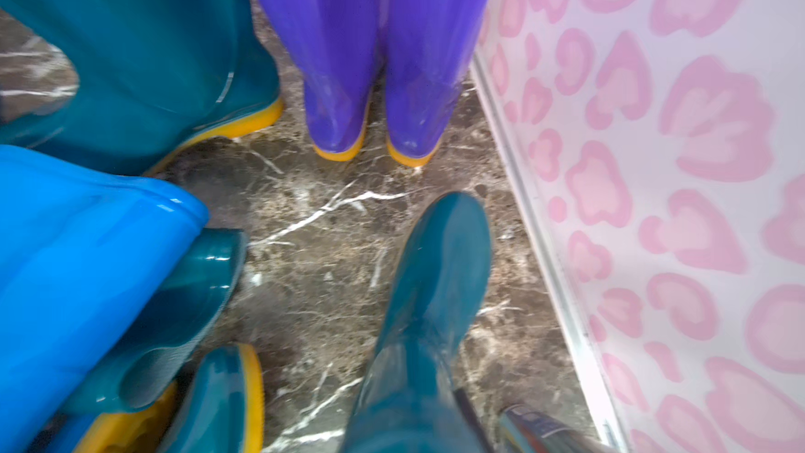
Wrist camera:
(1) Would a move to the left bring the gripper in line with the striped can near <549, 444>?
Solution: No.
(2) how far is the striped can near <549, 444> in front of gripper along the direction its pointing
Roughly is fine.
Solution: 8 cm.
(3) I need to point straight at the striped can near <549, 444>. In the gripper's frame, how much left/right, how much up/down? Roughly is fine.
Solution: Right by 10 cm, down by 16 cm.
